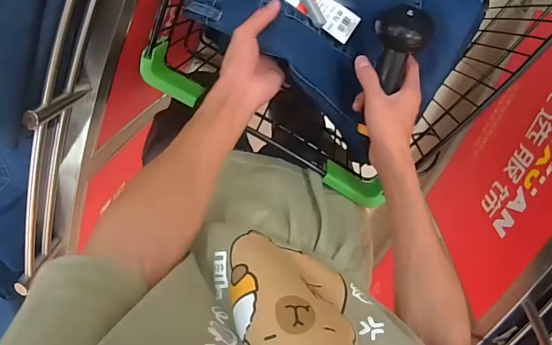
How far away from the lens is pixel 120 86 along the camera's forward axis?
0.706 meters

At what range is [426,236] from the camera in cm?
37.5

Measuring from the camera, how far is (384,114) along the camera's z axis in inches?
15.73

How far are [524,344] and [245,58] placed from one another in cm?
64.3

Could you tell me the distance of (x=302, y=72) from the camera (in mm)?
441

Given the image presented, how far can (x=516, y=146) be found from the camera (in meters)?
0.797

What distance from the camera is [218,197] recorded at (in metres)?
0.432

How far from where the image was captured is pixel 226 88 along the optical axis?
1.315ft

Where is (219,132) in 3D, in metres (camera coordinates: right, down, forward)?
(-0.055, -0.040, 0.384)

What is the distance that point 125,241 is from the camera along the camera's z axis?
29.1 centimetres

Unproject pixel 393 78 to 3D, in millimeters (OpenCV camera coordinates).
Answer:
(130, -106, 417)

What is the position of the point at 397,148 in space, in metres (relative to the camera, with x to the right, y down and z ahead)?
(0.126, -0.027, 0.397)

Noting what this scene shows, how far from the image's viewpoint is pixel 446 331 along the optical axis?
337 millimetres

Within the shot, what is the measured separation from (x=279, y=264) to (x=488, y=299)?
23.47 inches
